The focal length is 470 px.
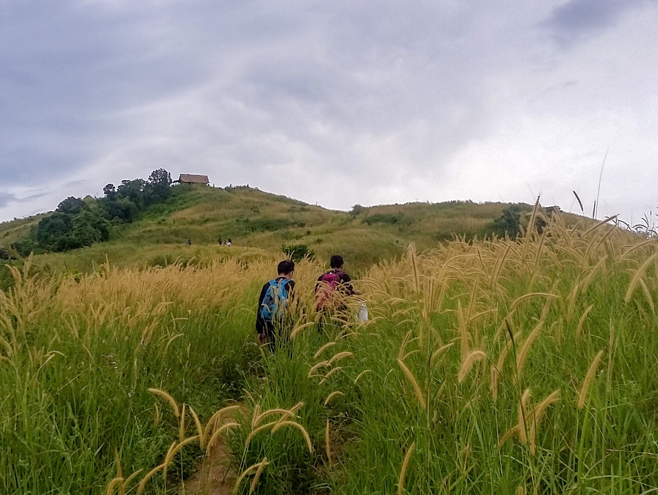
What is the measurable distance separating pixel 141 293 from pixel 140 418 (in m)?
2.56

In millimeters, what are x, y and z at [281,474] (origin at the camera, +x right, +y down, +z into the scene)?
(-303, 1452, 2971)

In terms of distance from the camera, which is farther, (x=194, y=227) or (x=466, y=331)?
(x=194, y=227)

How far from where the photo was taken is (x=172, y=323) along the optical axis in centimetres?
580

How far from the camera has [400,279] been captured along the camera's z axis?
3717 mm

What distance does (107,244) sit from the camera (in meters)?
52.5

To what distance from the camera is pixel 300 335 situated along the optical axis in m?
4.88

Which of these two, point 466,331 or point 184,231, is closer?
point 466,331

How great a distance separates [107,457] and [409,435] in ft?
6.56

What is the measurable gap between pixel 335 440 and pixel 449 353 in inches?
49.9

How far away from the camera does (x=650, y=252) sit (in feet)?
11.8

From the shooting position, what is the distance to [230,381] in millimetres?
5812

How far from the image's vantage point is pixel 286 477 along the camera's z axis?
3011mm

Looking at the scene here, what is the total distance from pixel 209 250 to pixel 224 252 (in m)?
1.66

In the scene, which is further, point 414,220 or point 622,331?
point 414,220

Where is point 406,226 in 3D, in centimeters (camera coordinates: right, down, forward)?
(785, -208, 4805)

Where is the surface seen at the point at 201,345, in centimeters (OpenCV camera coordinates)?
(-160, 123, 587)

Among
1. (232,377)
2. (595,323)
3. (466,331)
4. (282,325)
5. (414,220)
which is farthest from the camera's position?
(414,220)

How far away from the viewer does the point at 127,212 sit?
7999 cm

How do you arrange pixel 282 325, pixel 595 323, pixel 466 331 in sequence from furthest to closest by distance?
pixel 282 325 → pixel 595 323 → pixel 466 331

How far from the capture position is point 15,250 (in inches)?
248

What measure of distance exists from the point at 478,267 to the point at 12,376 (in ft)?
10.8

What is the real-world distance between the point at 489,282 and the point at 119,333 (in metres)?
3.56
